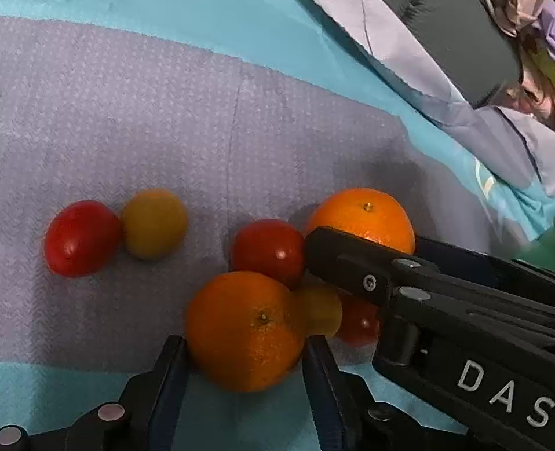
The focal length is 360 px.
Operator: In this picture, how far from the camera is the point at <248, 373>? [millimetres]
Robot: The point at <248, 373> sits about 102 millimeters away.
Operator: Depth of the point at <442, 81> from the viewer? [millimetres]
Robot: 407 millimeters from the camera.
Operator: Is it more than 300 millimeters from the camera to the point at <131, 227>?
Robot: No.
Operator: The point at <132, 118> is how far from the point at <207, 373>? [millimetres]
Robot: Approximately 119 millimeters.
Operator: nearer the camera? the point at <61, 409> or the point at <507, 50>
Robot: The point at <61, 409> is the nearer one.
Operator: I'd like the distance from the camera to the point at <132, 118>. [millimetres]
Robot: Roughly 153 millimeters from the viewpoint.
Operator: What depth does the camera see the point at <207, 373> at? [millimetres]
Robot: Approximately 106 millimeters.
